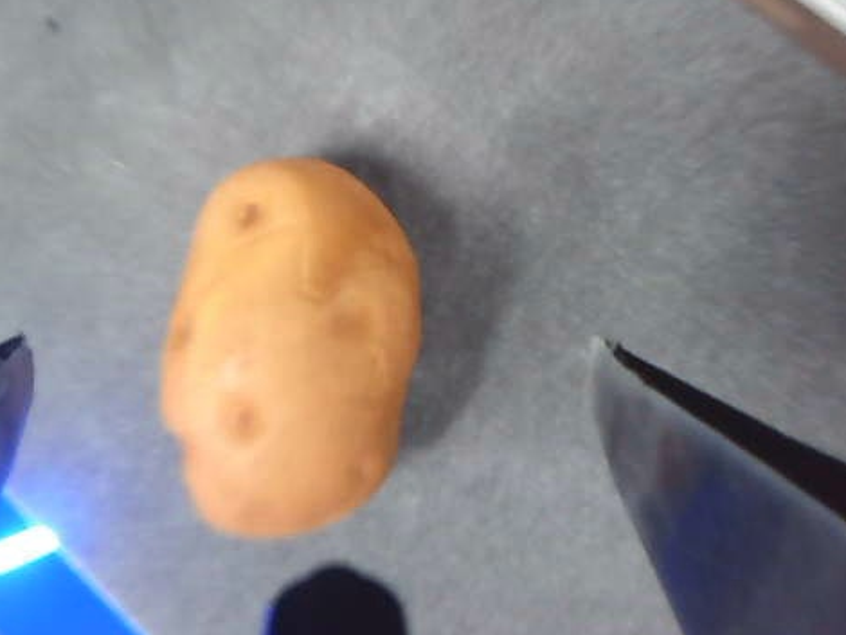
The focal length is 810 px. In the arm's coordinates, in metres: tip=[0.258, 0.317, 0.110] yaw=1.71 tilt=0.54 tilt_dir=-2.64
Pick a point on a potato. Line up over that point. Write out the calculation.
Potato: at (290, 346)
Going straight down, the gripper lands at: (368, 345)
Error right in the image ≈ -0.017 m
Error up in the image ≈ -0.001 m
Image right, in the arm's axes = (cos(yaw), sin(yaw)) = (cos(1.71), sin(1.71)) = (-0.139, 0.990)
Image up, in the arm's axes = (-sin(yaw), cos(yaw)) = (-0.990, -0.139)
Move = error right × image right + error up × image up = -0.017 × (-0.139, 0.990) + (-0.001) × (-0.990, -0.139) = (0.003, -0.017) m
Goal = tip + move = (0.258, 0.317) + (0.003, -0.017) = (0.261, 0.300) m
Distance to move = √(0.003² + (-0.017)²) = 0.017 m
Lined up before the move (within 0.02 m)? 0.017 < 0.02, so yes
